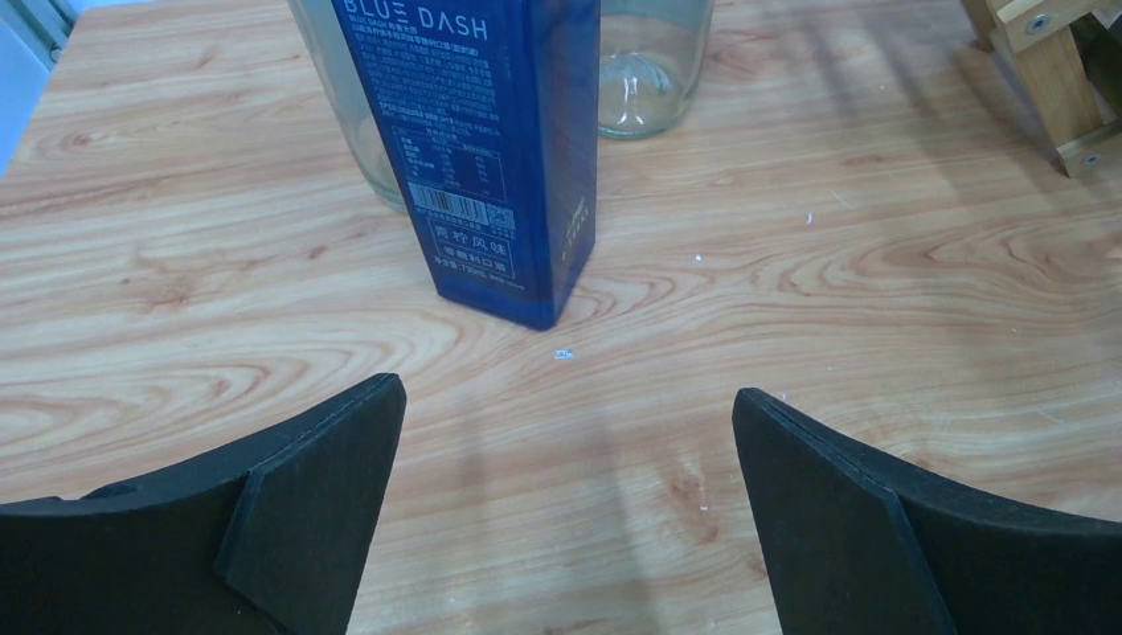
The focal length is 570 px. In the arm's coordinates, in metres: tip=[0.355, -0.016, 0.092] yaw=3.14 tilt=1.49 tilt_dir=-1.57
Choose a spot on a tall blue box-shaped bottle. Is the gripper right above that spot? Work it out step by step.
Tall blue box-shaped bottle: at (476, 66)
Spot straight below the gripper: (579, 497)
Error right in the image ≈ -0.023 m
Error up in the image ≈ 0.071 m
Image right, in the arm's axes = (cos(yaw), sin(yaw)) = (cos(3.14), sin(3.14)) = (-1.000, 0.002)
Image up, in the arm's axes = (-sin(yaw), cos(yaw)) = (-0.002, -1.000)
Move = error right · image right + error up · image up = -0.023 · (-1.000, 0.002) + 0.071 · (-0.002, -1.000) = (0.023, -0.071) m
New position = tip + move = (0.355, -0.016) + (0.023, -0.071) = (0.378, -0.087) m
Length of the move = √(0.023² + (-0.071)²) = 0.075 m
Lined up (within 0.02 m)? 0.075 ≥ 0.02, so no
